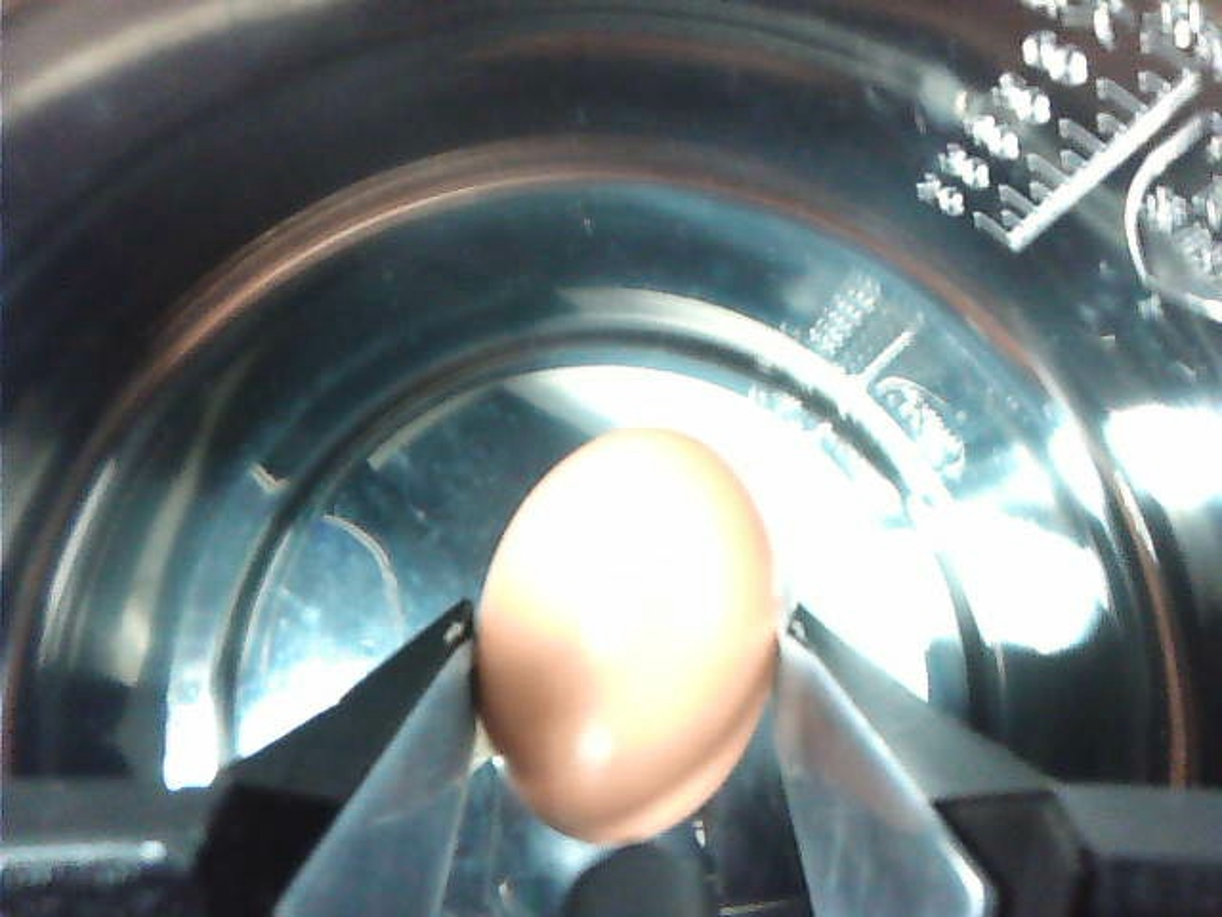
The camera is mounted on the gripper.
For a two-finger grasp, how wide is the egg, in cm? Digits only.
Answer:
4.0
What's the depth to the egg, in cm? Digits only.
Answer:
10.6
